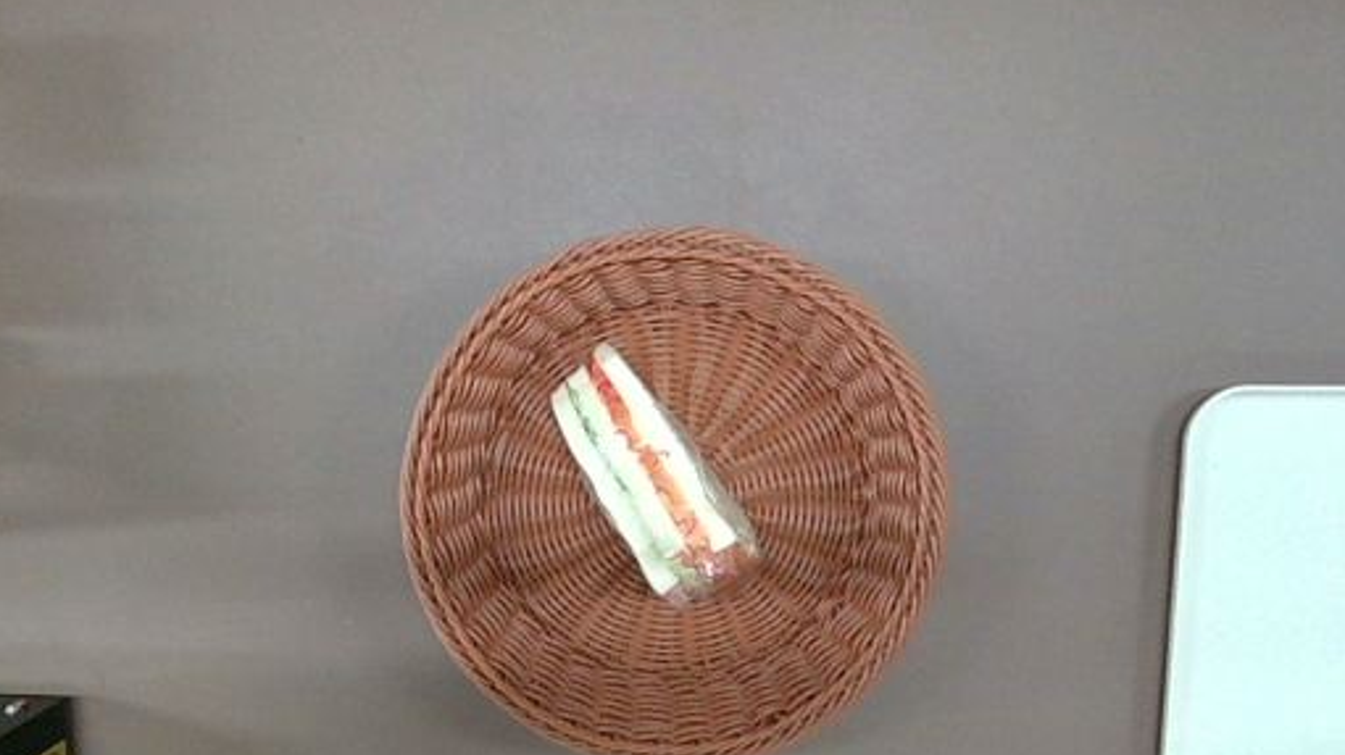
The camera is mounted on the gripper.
> Is it true that the part of the flat cream tray @ 1335,606 is anywhere but the right half of the image?
No
> Suppose the robot's fingers can barely span the round reddish-brown basket @ 469,566. Would they span the sandwich?
Yes
> If the round reddish-brown basket @ 469,566 were tagged 'large' and the sandwich tagged 'small', would the tags be wrong?
No
> Turned upside down by a half turn, would the image show the flat cream tray @ 1335,606 in its right half?
No
